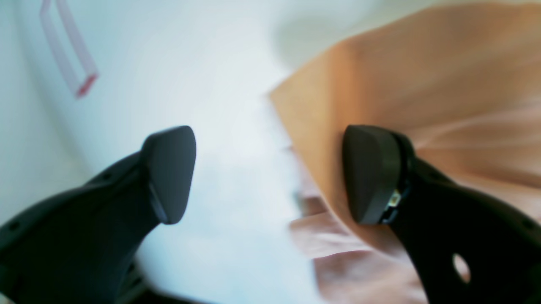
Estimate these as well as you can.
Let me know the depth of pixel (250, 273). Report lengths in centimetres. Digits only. 26.4
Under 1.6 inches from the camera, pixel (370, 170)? Nope
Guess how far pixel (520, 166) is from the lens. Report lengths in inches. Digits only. 4.1
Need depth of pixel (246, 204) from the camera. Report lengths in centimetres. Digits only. 22.8
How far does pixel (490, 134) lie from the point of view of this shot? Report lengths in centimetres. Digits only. 10.6
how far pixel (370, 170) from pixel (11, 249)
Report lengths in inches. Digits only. 3.6
